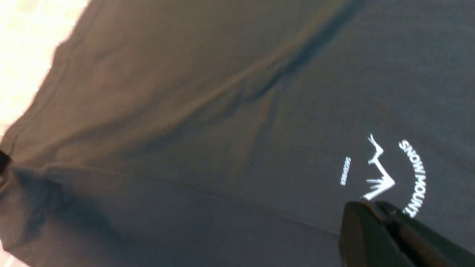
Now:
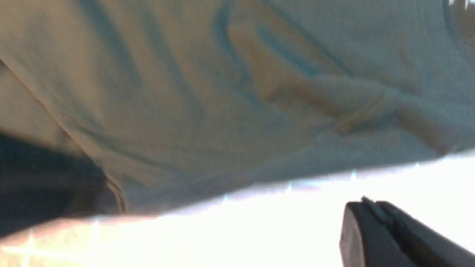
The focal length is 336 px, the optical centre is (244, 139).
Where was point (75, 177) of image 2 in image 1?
on the gripper
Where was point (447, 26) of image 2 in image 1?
out of view
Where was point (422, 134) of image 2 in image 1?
out of view
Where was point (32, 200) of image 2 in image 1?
on the gripper
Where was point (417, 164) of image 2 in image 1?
out of view
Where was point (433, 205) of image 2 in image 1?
out of view
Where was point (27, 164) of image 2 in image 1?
on the gripper
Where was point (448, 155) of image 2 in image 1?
out of view
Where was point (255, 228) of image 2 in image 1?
out of view
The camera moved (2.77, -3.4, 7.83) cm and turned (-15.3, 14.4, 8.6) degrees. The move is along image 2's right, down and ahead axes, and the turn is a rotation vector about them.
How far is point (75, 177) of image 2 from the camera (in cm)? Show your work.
Match in image 1: it moves with the camera, so can't triangulate
Depth by eye ≈ 14.9 cm
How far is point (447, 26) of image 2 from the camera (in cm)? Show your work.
Match in image 1: out of view, so can't triangulate
Depth by eye ≈ 28.4 cm
